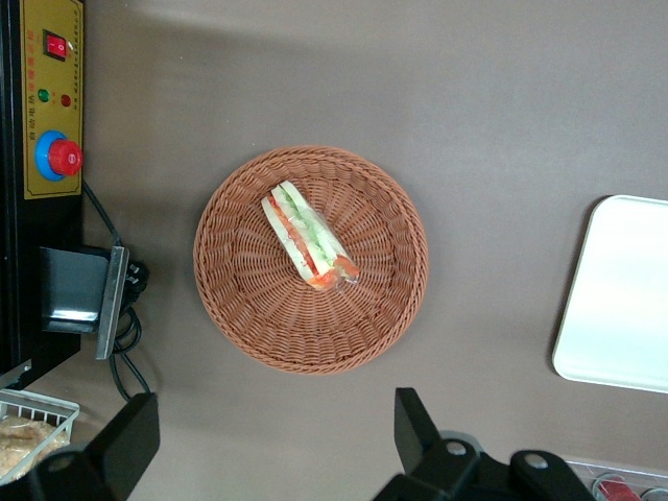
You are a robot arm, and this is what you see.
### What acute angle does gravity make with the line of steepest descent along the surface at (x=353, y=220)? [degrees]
86

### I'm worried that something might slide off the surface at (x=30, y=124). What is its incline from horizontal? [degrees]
88

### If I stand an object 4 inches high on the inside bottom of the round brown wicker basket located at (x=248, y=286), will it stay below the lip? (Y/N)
N.

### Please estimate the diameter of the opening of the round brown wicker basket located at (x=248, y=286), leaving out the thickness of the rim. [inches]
11

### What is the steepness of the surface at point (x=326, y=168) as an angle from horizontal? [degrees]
61

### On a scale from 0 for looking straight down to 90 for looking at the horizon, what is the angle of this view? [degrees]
11

